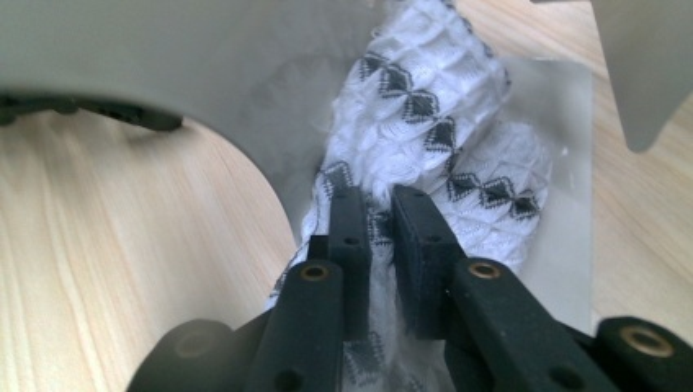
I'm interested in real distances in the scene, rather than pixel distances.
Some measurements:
Between point (447, 191) and point (563, 177), what's the distance? Reply in plain English.
The actual distance between point (447, 191) and point (563, 177) is close to 48 millimetres.
At which pixel can you see a white knitted cloth, and how far away, in mm? Write missing for anything that's not in the picture.
(424, 138), 111 millimetres
